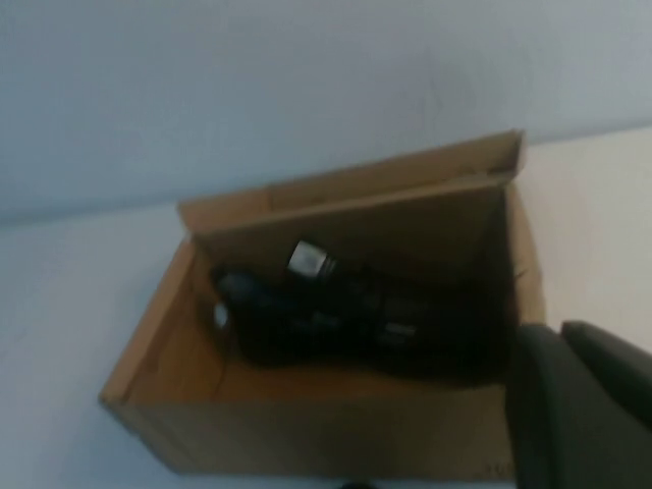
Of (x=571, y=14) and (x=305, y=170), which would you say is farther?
(x=305, y=170)

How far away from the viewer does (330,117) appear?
2.506 feet

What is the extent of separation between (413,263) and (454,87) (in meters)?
0.235

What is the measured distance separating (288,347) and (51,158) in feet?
1.905

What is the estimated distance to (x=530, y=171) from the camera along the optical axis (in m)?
0.662

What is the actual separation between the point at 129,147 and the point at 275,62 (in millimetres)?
284

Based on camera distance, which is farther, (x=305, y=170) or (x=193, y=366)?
(x=305, y=170)

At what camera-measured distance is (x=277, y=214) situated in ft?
1.918

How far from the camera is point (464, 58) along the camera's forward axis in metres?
0.667

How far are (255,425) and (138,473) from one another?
0.201 meters

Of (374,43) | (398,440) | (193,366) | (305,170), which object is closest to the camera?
(398,440)

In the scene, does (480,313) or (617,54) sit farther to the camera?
(617,54)

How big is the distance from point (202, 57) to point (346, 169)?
22.0 cm

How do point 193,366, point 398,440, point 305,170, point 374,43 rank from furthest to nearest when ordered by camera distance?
point 305,170, point 374,43, point 193,366, point 398,440

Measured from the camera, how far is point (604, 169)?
617mm

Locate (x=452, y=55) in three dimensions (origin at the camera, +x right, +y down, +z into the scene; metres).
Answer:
(0.147, -0.212, 0.668)

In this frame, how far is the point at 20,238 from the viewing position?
3.514 ft

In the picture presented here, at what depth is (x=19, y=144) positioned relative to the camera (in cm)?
93.2

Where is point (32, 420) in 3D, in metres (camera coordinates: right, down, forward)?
(-0.324, 0.192, 0.702)

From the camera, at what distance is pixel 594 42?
0.622 meters

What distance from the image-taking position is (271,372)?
22.80 inches

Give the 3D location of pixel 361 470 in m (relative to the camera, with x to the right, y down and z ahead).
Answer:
(0.033, 0.167, 0.471)

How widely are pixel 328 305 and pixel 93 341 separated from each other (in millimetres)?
385
